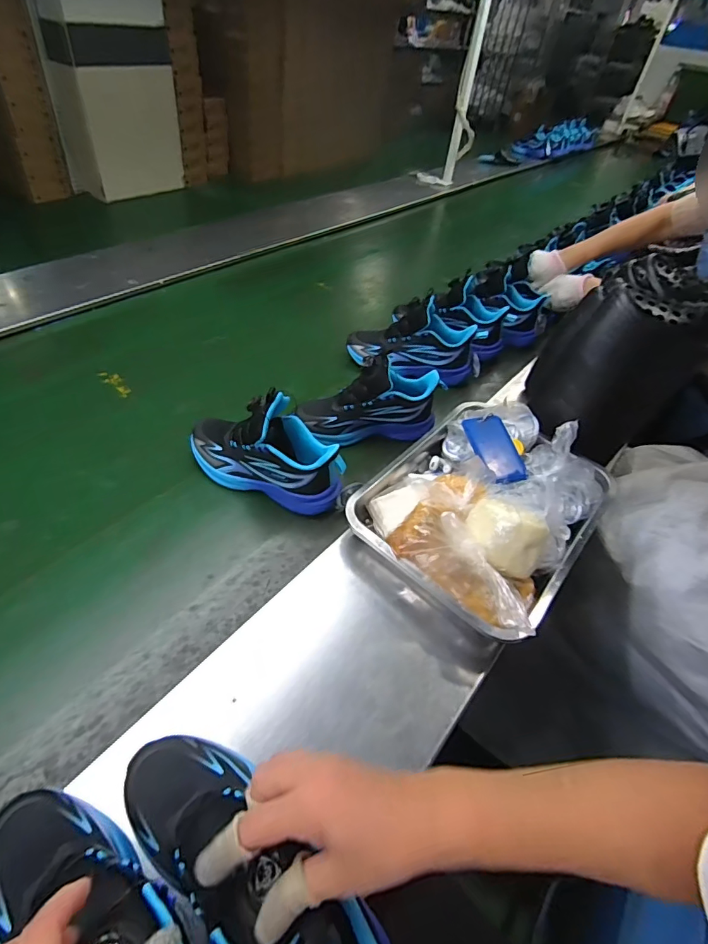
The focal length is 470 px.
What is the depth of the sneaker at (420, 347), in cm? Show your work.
Edge pixels: (349, 335), (479, 367)
Real size across the view: about 26.3 cm
Size in pixels = sqrt((479 - 349)^2 + (367 - 335)^2) = 134 px
Depth = focal length * real size / size in pixels = 470 * 26.3 / 134 = 92.2 cm
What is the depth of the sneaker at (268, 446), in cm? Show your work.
Edge pixels: (191, 433), (343, 488)
Real size across the view: about 23.4 cm
Size in pixels = sqrt((343 - 191)^2 + (488 - 433)^2) = 162 px
Depth = focal length * real size / size in pixels = 470 * 23.4 / 162 = 67.9 cm
